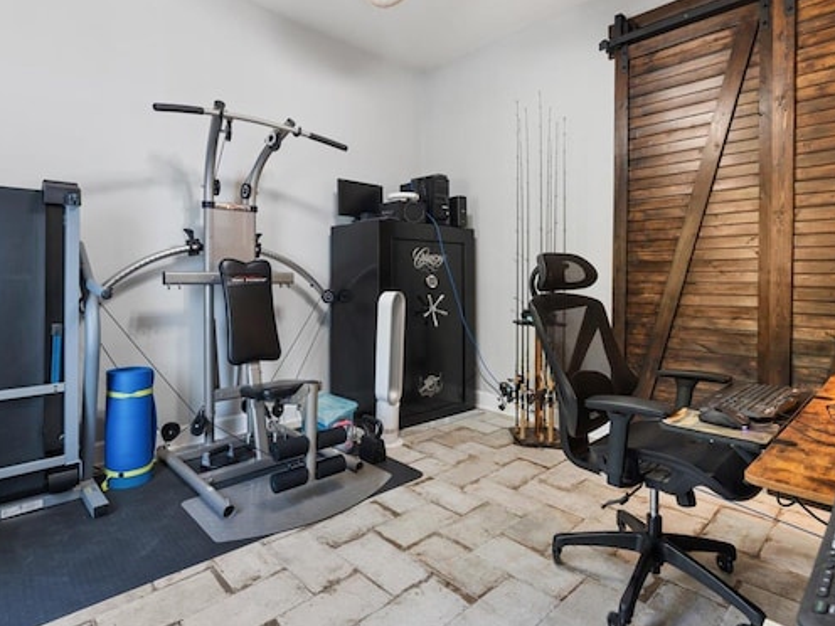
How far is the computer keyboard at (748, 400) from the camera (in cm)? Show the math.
Edge pixels: (705, 400), (803, 405)
True span ≈ 28.5 cm
Span in the image = √((803 - 705)² + (405 - 400)²) = 98 px
Focal length ≈ 480 px
Distance from the camera = focal length · true span / span in the image = 480 · 28.5 / 98 = 139.6 cm
